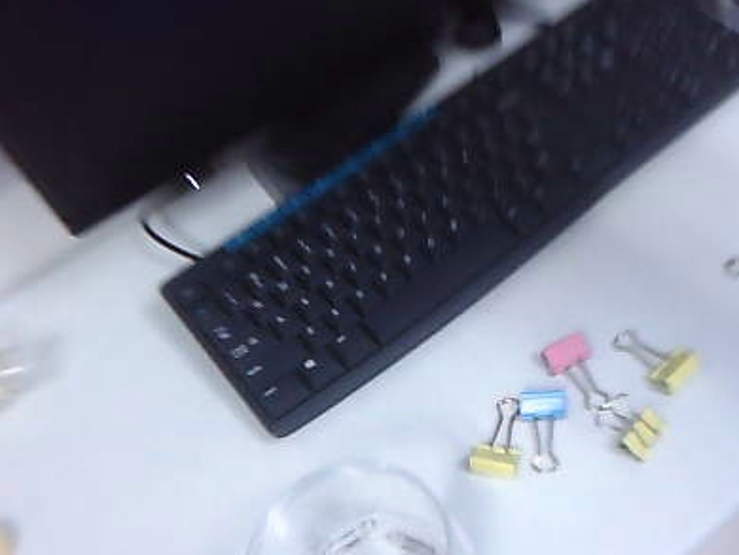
distance from camera to point 362,108? Use millimetres. Roughly is fine.
Answer: around 638 millimeters
How far is point 148,440 from where the picture was taken? Use millimetres. Roughly is fine.
Answer: around 543 millimeters
Looking at this photo, what's the depth of point 654,222? Use millimetres. Roughly is fine.
Answer: around 550 millimeters
What distance separates point 554,542 from the camera? Use millimetres. Roughly is fine.
Answer: around 440 millimeters
